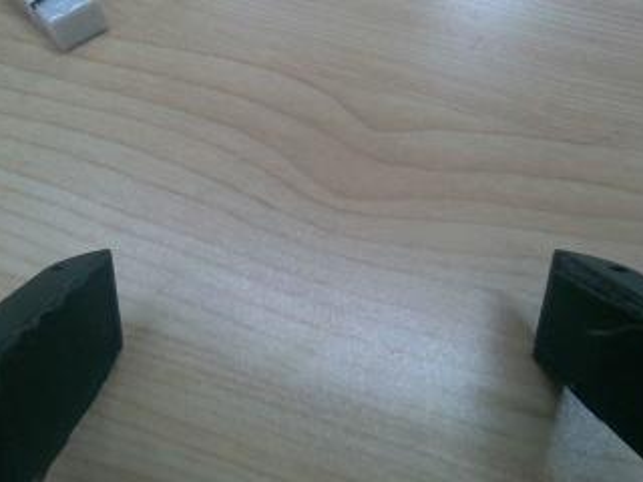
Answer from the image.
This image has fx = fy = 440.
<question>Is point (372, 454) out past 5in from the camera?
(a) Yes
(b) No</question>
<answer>b</answer>
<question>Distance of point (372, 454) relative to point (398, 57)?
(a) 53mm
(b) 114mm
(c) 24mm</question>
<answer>b</answer>
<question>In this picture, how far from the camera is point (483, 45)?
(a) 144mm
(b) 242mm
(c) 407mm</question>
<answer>a</answer>
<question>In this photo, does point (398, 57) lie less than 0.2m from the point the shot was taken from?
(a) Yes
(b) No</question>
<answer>a</answer>
